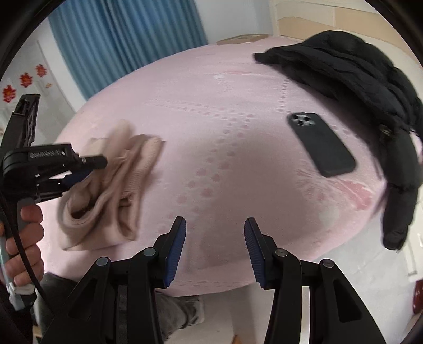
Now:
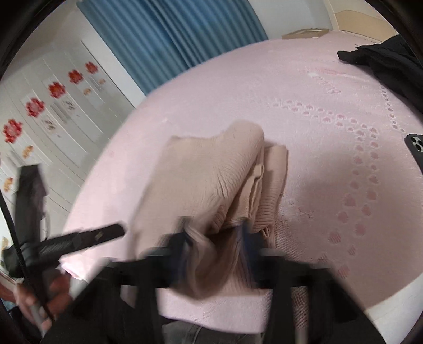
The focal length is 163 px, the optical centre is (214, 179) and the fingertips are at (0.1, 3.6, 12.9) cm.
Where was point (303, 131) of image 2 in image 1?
[182, 125]
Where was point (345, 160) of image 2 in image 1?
[208, 142]
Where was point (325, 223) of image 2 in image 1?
[176, 189]
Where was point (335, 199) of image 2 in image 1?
[189, 171]
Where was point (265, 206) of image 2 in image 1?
[131, 179]
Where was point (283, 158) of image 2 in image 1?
[154, 146]
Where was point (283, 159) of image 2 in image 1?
[153, 147]
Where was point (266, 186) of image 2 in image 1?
[134, 167]
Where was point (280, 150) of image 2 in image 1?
[153, 140]
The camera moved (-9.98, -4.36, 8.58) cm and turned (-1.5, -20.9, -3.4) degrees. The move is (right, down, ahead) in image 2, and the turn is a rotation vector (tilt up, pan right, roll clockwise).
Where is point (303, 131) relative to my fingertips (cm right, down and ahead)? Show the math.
Match in image 1: (182, 125)
Lens distortion: too large to triangulate
Depth ≈ 25.7 cm
Right of the camera ≈ 16.3 cm
Down from the camera ≈ -8.8 cm
From the fingertips = (right, down, depth) − fingertips = (16.3, -8.8, 25.7) − (0.1, 3.6, 12.9) = (16.2, -12.4, 12.8) cm
Is that point where the fingertips would close? no
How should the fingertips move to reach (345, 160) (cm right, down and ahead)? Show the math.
Match in image 1: (208, 142)
Lens distortion: too large to triangulate
Depth ≈ 18.2 cm
Right of the camera ≈ 19.5 cm
Down from the camera ≈ -2.9 cm
From the fingertips = (right, down, depth) − fingertips = (19.5, -2.9, 18.2) − (0.1, 3.6, 12.9) = (19.4, -6.5, 5.3) cm
Is that point where the fingertips would close? no
